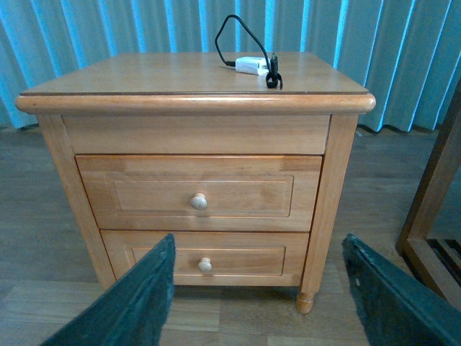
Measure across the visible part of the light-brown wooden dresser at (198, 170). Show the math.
Real size ≈ 45.7 cm
Endpoints: (50, 152), (342, 188)
Size in pixels = √((342 - 50)² + (188 - 152)²) = 294 px
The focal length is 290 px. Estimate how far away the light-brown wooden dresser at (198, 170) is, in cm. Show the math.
Depth = focal length × real size / size in pixels = 290 × 45.7 / 294 = 45.1 cm
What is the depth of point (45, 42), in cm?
139.5
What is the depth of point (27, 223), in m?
0.937
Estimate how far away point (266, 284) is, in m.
0.582
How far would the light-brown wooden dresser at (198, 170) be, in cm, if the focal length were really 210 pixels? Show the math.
Depth = focal length × real size / size in pixels = 210 × 45.7 / 294 = 32.6 cm
